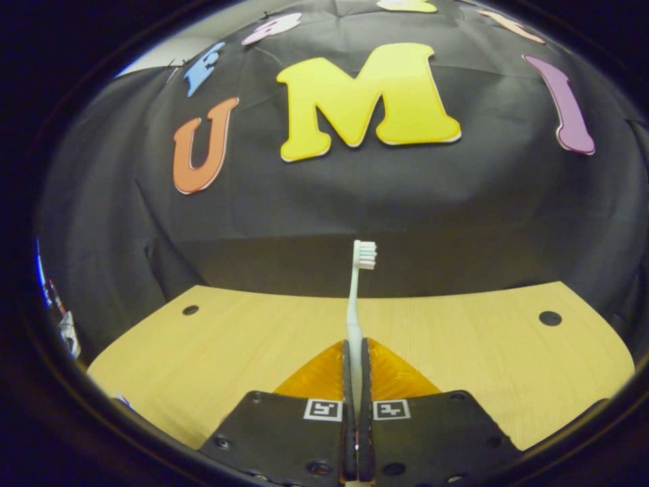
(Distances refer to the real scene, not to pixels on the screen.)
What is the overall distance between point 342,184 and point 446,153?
195mm

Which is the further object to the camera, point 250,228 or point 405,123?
point 250,228

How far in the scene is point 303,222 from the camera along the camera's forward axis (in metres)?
0.43

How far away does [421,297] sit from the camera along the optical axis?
0.40m

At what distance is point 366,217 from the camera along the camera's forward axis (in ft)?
1.23

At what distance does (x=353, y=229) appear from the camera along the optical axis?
39.1cm

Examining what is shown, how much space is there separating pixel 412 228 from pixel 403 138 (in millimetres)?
183

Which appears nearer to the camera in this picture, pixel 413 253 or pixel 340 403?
pixel 340 403

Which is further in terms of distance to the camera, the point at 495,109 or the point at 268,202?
the point at 268,202

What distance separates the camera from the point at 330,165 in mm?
377

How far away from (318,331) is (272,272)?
0.678 ft

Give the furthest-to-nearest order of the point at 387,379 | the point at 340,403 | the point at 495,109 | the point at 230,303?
the point at 230,303 → the point at 495,109 → the point at 387,379 → the point at 340,403

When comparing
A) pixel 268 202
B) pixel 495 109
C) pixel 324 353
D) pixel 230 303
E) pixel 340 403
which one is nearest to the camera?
pixel 340 403

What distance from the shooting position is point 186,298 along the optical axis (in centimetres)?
53.6

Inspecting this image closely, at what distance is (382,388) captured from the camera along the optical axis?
7.5cm

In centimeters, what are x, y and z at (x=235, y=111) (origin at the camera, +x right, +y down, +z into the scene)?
(-25.5, -39.1, 43.6)

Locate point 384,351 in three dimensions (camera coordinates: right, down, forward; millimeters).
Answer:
(35, 77, 116)

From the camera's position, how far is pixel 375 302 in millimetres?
415

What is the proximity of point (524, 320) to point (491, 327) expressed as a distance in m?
0.07

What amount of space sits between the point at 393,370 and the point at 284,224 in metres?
0.39

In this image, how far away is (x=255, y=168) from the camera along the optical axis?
0.44 meters

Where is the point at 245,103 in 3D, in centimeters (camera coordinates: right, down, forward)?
(-22.7, -41.0, 42.1)

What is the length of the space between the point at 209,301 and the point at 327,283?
336mm
